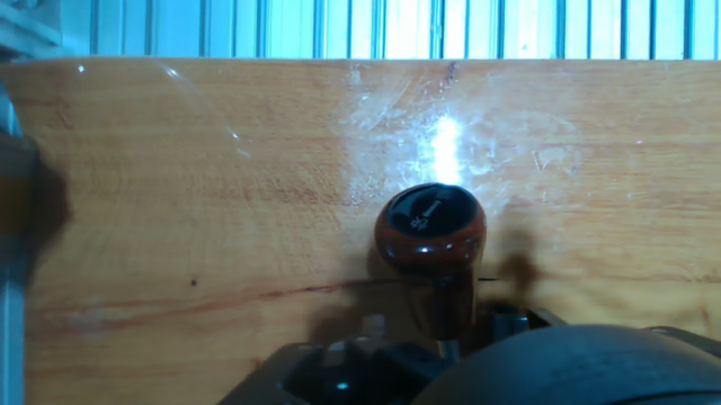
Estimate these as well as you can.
Q1. Distance between the spot at [27, 183] and the spot at [522, 276] please
A. 17.9 centimetres
B. 39.0 centimetres
A1. B

Q2. How far into the scene is the spot at [311, 44], counting from the camera?
A. 40.0 centimetres
B. 18.7 centimetres
C. 8.7 centimetres
A2. A

Q3. What depth does the camera see the spot at [522, 276] at?
A. 60.0 centimetres
B. 94.1 centimetres
C. 147.6 centimetres
D. 38.3 centimetres
A3. D

Q4. What is the depth value of the spot at [27, 183]?
A. 86.2 centimetres
B. 40.1 centimetres
A4. B

Q5. For this image, is the spot at [379, 149] less than 50 centimetres away from the camera?
A. Yes
B. No
A5. A

Q6. Checking: how far is the spot at [517, 17] from my camera right now?
A. 18.4 centimetres
B. 82.5 centimetres
C. 39.0 centimetres
A6. C

